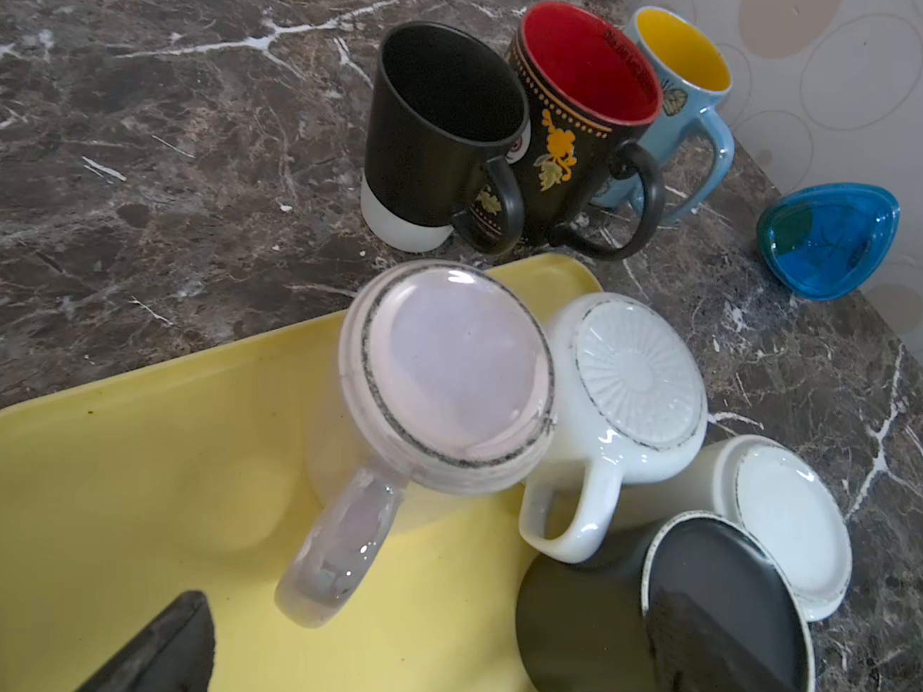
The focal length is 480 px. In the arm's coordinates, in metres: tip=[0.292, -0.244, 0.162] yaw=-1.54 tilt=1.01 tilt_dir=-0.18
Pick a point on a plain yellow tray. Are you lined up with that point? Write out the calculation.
Plain yellow tray: pixel (120, 493)
Where the gripper would land if lowered vertically: (325, 634)
Error right in the picture ≈ -0.098 m
Error up in the picture ≈ 0.053 m
Picture right, in the arm's axes = (cos(yaw), sin(yaw)) = (cos(-1.54), sin(-1.54)) = (0.031, -1.000)
Picture up, in the arm's axes = (-sin(yaw), cos(yaw)) = (1.000, 0.031)
Move = error right * picture right + error up * picture up = -0.098 * (0.031, -1.000) + 0.053 * (1.000, 0.031) = (0.050, 0.100) m
Goal = tip + move = (0.292, -0.244) + (0.050, 0.100) = (0.342, -0.144) m
Distance to move = sqrt(0.050^2 + 0.100^2) = 0.112 m
Lined up (within 0.02 m)? 0.112 >= 0.02, so no
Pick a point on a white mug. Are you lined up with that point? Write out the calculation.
White mug: pixel (630, 401)
Where the gripper would land if lowered vertically: (325, 634)
Error right in the picture ≈ 0.119 m
Error up in the picture ≈ 0.087 m
Picture right, in the arm's axes = (cos(yaw), sin(yaw)) = (cos(-1.54), sin(-1.54)) = (0.031, -1.000)
Picture up, in the arm's axes = (-sin(yaw), cos(yaw)) = (1.000, 0.031)
Move = error right * picture right + error up * picture up = 0.119 * (0.031, -1.000) + 0.087 * (1.000, 0.031) = (0.091, -0.116) m
Goal = tip + move = (0.292, -0.244) + (0.091, -0.116) = (0.383, -0.360) m
Distance to move = sqrt(0.091^2 + (-0.116)^2) = 0.147 m
Lined up (within 0.02 m)? 0.147 >= 0.02, so no
